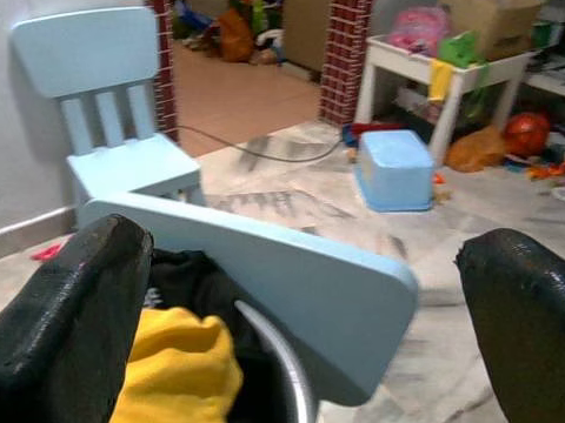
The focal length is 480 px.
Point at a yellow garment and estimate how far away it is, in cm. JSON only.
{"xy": [440, 71], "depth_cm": 167.7}
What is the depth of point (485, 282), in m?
0.092
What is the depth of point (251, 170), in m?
1.776
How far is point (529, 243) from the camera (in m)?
0.088
